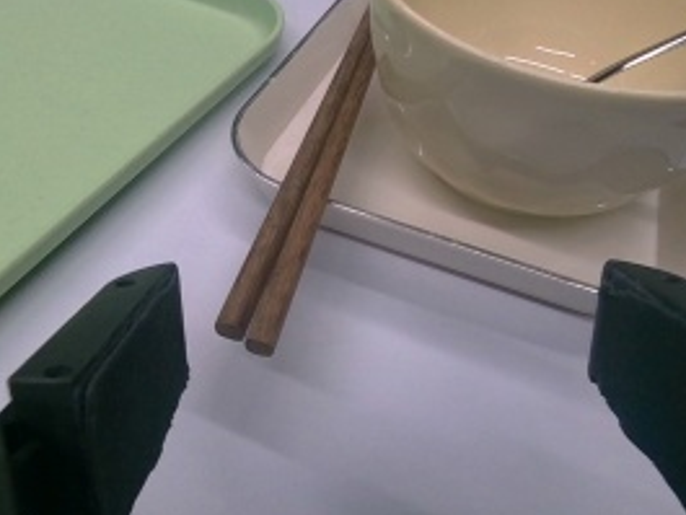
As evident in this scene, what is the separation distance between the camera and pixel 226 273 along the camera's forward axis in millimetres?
169

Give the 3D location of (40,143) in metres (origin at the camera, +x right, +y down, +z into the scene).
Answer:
(-0.106, -0.040, 0.196)

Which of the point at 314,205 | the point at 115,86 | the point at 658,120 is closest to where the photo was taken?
the point at 658,120

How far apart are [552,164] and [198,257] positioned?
0.105 metres

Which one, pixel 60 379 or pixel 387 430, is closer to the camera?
pixel 60 379

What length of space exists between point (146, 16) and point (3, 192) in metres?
0.115

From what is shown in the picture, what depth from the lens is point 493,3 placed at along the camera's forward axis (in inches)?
8.22

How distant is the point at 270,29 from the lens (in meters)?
0.245

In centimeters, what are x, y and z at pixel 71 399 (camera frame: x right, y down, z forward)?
(-3.0, 1.6, 6.1)

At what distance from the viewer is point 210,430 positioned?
13.9 cm

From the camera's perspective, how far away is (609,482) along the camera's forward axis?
0.138 meters

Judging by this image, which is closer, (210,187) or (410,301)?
(410,301)

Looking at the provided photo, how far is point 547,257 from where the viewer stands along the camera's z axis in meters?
0.178

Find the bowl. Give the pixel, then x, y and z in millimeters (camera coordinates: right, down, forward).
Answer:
[568,115], at (51, -32, 128)

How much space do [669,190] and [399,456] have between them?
0.439ft

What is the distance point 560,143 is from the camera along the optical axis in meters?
0.137

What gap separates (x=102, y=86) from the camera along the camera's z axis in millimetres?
218

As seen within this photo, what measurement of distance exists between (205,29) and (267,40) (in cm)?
3.9
